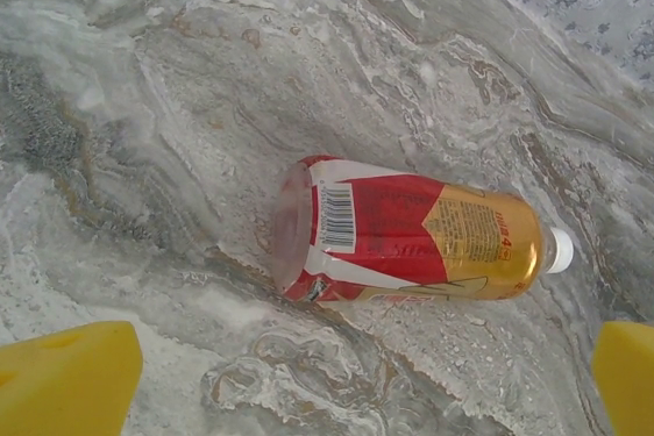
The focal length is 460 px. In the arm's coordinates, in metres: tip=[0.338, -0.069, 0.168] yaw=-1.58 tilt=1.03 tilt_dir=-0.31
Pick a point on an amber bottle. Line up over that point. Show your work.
Amber bottle: pixel (412, 243)
Where the gripper would land: (224, 393)
Offset right in the picture ≈ 0.065 m
Offset up in the picture ≈ 0.062 m
Picture right, in the arm's axes = (cos(yaw), sin(yaw)) = (cos(-1.58), sin(-1.58)) = (-0.009, -1.000)
Picture up, in the arm's axes = (-sin(yaw), cos(yaw)) = (1.000, -0.009)
Move = offset right × picture right + offset up × picture up = 0.065 × (-0.009, -1.000) + 0.062 × (1.000, -0.009) = (0.061, -0.066) m
Target = tip + move = (0.338, -0.069) + (0.061, -0.066) = (0.399, -0.135) m
Length of the move = √(0.061² + (-0.066)²) = 0.090 m
Lined up before moving (within 0.02 m)? 0.090 ≥ 0.02, so no
